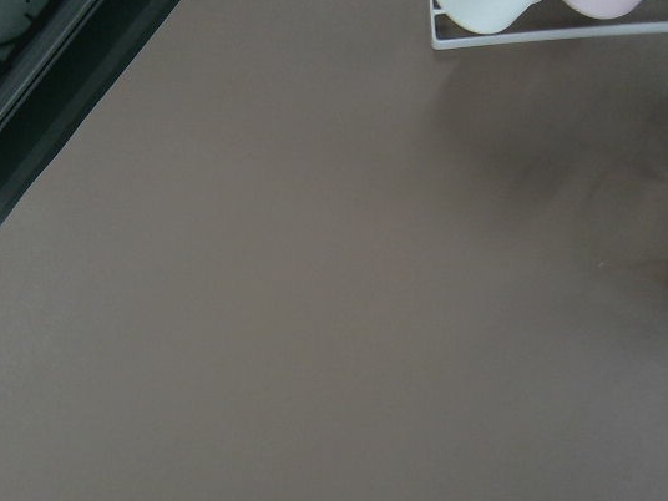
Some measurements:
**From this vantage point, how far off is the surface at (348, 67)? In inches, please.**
roughly 21.7 inches

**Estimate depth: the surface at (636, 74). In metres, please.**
roughly 0.544 metres

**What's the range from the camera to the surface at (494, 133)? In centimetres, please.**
roughly 54.0 centimetres

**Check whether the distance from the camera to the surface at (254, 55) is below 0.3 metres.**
nope

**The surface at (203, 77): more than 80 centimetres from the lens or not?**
nope

